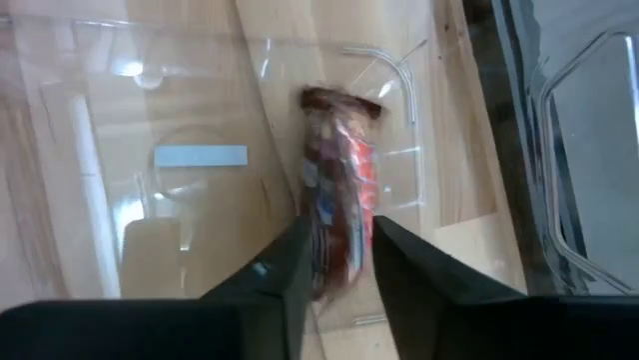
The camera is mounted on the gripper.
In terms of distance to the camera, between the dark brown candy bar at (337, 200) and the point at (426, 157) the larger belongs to the point at (426, 157).
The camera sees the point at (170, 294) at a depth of 14.3 cm.
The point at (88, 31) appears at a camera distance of 14.3 cm.
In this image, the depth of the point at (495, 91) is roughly 18.7 cm.
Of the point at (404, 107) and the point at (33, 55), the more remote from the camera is the point at (404, 107).
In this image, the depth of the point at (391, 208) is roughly 17.3 cm.
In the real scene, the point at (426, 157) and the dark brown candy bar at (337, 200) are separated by 7.3 cm, point to point.
